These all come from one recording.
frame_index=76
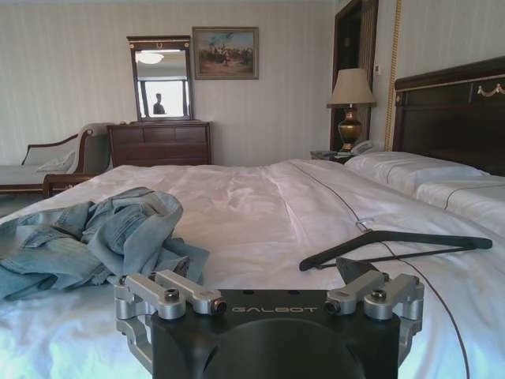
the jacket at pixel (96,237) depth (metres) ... 0.60
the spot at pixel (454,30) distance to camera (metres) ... 1.82
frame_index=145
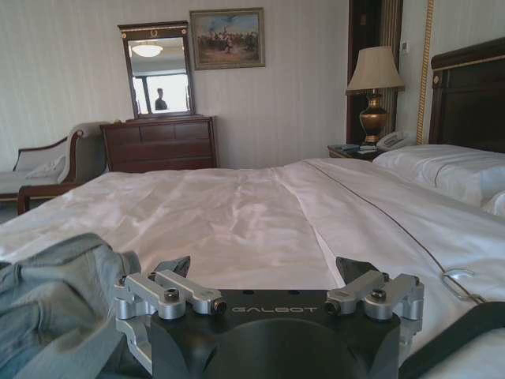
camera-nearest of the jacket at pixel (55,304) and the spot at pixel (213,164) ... jacket at pixel (55,304)
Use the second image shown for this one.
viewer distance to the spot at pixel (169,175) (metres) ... 1.69
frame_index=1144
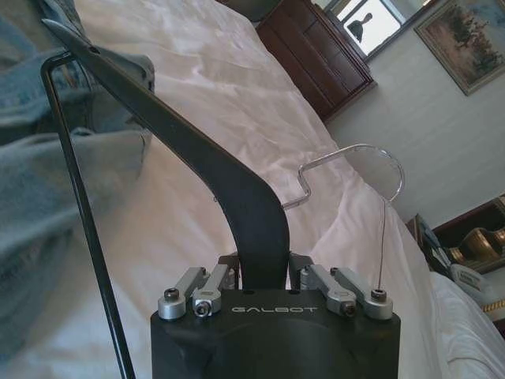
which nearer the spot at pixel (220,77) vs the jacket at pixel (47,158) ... jacket at pixel (47,158)
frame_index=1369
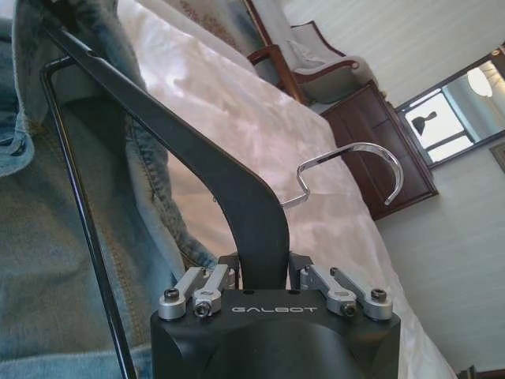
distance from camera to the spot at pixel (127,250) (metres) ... 0.37
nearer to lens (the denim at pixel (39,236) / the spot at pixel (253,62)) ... denim at pixel (39,236)
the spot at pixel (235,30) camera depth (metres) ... 3.25
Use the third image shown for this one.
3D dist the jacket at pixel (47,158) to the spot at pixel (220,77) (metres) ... 0.70
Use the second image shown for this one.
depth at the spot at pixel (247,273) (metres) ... 0.67
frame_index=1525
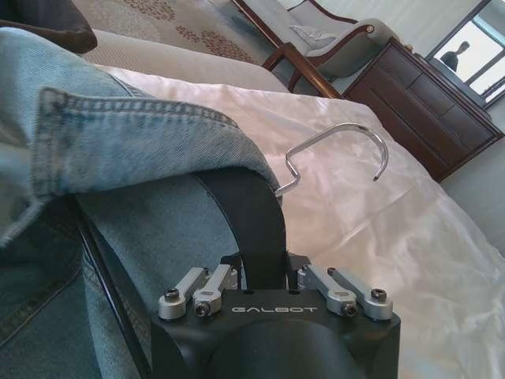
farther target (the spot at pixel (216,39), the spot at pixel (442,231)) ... spot at pixel (216,39)
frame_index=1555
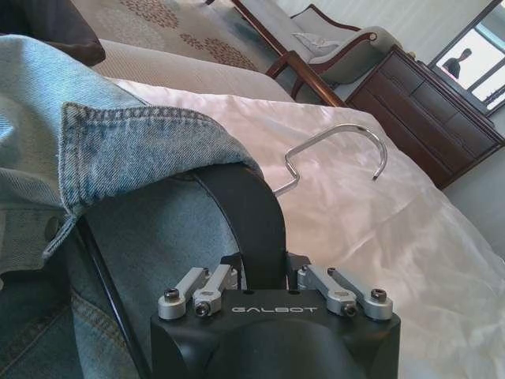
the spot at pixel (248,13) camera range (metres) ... 3.19
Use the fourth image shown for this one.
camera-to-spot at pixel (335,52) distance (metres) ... 3.41
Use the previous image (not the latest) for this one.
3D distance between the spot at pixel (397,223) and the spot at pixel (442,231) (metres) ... 0.28
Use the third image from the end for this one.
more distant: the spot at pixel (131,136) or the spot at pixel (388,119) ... spot at pixel (388,119)
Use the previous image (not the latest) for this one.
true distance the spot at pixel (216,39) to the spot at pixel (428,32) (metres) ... 1.96
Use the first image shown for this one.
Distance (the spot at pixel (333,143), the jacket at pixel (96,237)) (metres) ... 3.90
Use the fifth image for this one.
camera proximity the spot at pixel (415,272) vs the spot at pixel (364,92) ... spot at pixel (415,272)
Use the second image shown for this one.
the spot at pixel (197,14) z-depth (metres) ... 3.42
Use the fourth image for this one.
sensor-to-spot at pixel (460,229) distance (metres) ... 2.89
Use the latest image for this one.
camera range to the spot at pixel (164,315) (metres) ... 0.12
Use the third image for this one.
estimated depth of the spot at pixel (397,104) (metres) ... 3.16
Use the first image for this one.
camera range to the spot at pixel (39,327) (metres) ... 0.58
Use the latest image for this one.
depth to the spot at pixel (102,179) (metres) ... 0.19
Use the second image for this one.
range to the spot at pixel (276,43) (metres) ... 3.54
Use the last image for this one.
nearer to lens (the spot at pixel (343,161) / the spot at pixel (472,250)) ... spot at pixel (343,161)
